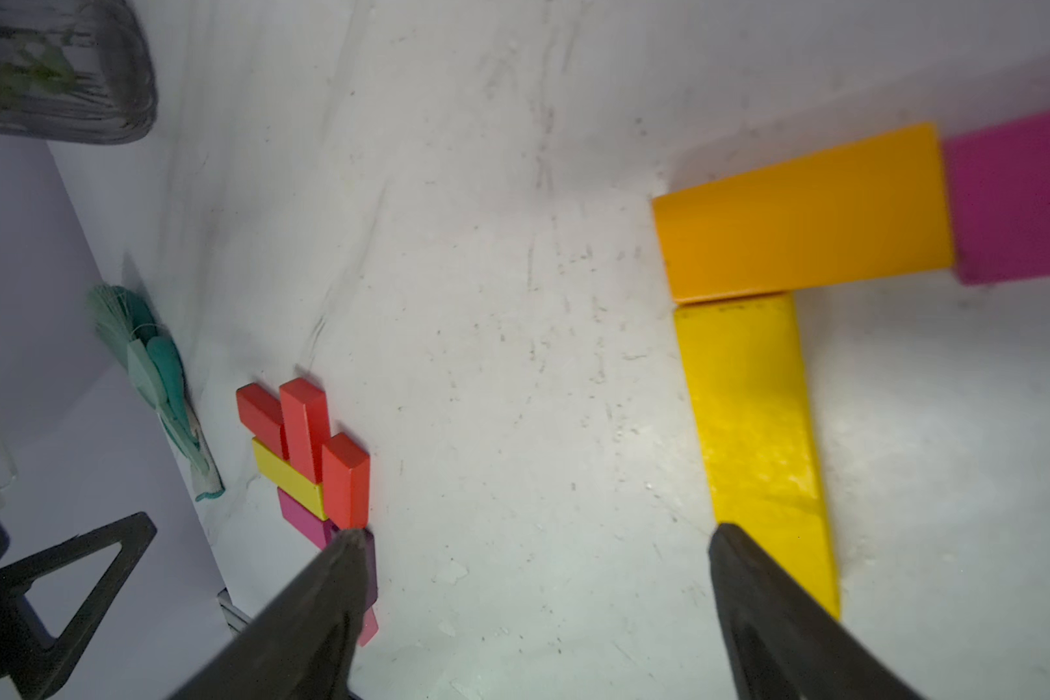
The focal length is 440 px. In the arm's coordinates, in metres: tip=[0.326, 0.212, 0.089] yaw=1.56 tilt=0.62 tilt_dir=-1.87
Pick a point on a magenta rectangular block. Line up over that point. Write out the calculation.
Magenta rectangular block: pixel (1024, 175)
Going straight down, the gripper lands at: (657, 403)
Gap right in the picture ≈ 0.070 m
Gap up in the picture ≈ 0.074 m
Picture right, in the arm's axes = (cos(yaw), sin(yaw)) = (cos(1.56), sin(1.56)) = (0.011, 1.000)
Picture up, in the arm's axes = (-sin(yaw), cos(yaw)) = (-1.000, 0.011)
Move = gap right × picture right + gap up × picture up = 0.070 × (0.011, 1.000) + 0.074 × (-1.000, 0.011) = (-0.073, 0.071) m
Target = tip + move = (0.326, 0.212) + (-0.073, 0.071) = (0.253, 0.283) m
Length of the move = √((-0.073)² + 0.071²) = 0.102 m
Already lined up (within 0.02 m)? 0.102 ≥ 0.02, so no
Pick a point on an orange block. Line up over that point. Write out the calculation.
Orange block: pixel (305, 414)
Going straight down, the gripper lands at: (657, 403)
Gap right in the picture ≈ -0.214 m
Gap up in the picture ≈ -0.068 m
Picture right, in the arm's axes = (cos(yaw), sin(yaw)) = (cos(1.56), sin(1.56)) = (0.011, 1.000)
Picture up, in the arm's axes = (-sin(yaw), cos(yaw)) = (-1.000, 0.011)
Move = gap right × picture right + gap up × picture up = -0.214 × (0.011, 1.000) + (-0.068) × (-1.000, 0.011) = (0.066, -0.215) m
Target = tip + move = (0.326, 0.212) + (0.066, -0.215) = (0.392, -0.003) m
Length of the move = √(0.066² + (-0.215)²) = 0.225 m
Already lined up (within 0.02 m)? 0.225 ≥ 0.02, so no
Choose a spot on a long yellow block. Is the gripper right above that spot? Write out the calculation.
Long yellow block: pixel (305, 492)
Going straight down, the gripper lands at: (657, 403)
Gap right in the picture ≈ -0.235 m
Gap up in the picture ≈ -0.135 m
Picture right, in the arm's axes = (cos(yaw), sin(yaw)) = (cos(1.56), sin(1.56)) = (0.011, 1.000)
Picture up, in the arm's axes = (-sin(yaw), cos(yaw)) = (-1.000, 0.011)
Move = gap right × picture right + gap up × picture up = -0.235 × (0.011, 1.000) + (-0.135) × (-1.000, 0.011) = (0.132, -0.236) m
Target = tip + move = (0.326, 0.212) + (0.132, -0.236) = (0.458, -0.024) m
Length of the move = √(0.132² + (-0.236)²) = 0.270 m
Lined up (within 0.02 m)? 0.270 ≥ 0.02, so no
